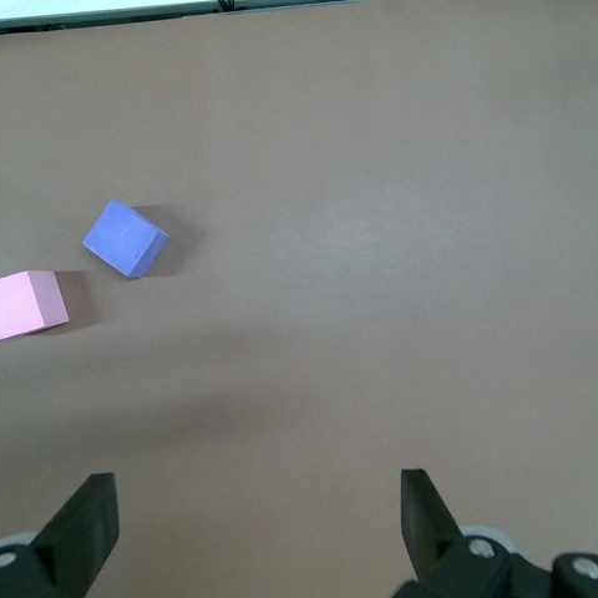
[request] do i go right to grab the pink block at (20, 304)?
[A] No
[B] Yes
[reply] [A] No
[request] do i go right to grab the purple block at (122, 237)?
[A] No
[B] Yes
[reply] [A] No
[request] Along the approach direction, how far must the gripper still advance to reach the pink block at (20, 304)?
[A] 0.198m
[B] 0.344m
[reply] [B] 0.344m
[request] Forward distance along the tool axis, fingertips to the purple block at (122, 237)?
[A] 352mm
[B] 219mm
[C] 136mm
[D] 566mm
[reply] [A] 352mm
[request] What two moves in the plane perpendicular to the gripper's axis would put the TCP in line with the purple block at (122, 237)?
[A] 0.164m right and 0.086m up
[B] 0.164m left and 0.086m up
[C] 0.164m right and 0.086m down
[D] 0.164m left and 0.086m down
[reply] [B] 0.164m left and 0.086m up
